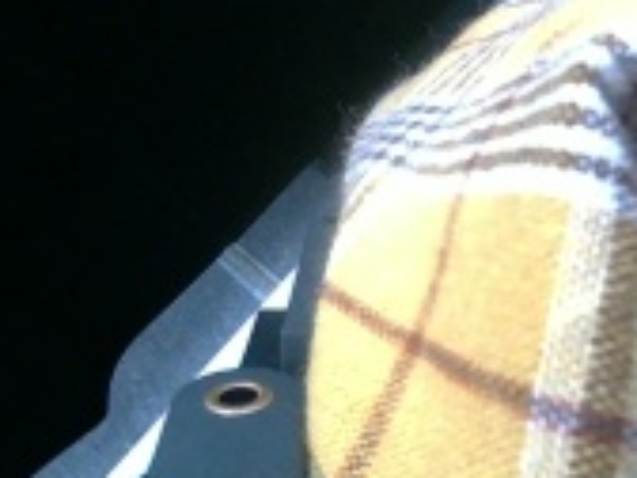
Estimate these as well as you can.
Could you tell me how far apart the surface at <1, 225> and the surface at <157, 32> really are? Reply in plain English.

About 12.3 inches apart.

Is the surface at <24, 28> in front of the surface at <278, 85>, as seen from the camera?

Yes.

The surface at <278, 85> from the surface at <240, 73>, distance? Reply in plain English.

Close to 2.4 inches.

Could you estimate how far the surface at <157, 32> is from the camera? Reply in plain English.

Somewhere near 42.0 inches.

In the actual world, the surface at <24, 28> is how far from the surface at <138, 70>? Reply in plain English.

They're about 5.7 inches apart.

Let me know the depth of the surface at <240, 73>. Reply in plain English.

45.1 inches or so.

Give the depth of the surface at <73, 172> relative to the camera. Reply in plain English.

Approximately 42.9 inches.

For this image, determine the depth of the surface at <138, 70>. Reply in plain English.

Roughly 42.4 inches from the viewpoint.

